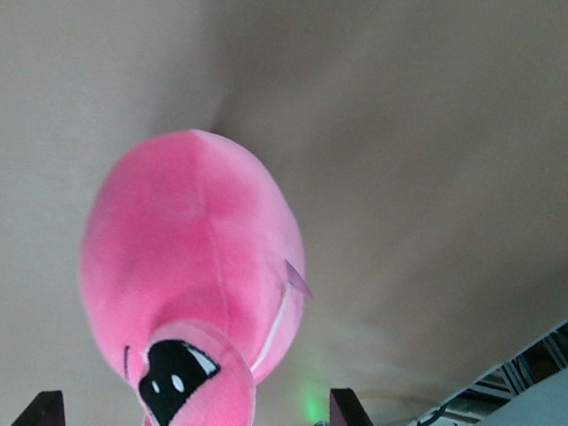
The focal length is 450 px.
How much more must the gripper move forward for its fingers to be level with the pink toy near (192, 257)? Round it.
7 centimeters more.
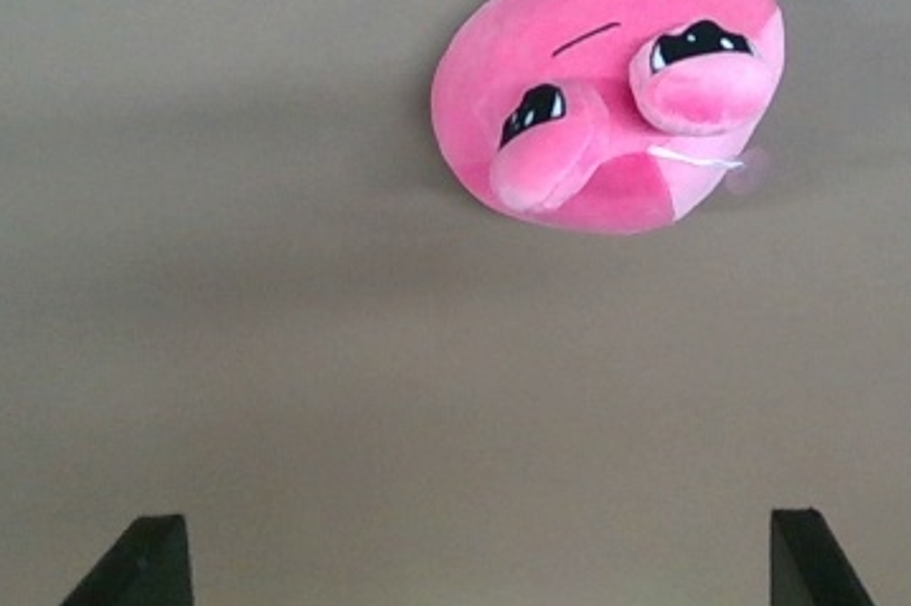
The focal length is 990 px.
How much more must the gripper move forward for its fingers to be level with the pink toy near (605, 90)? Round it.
28 centimeters more.
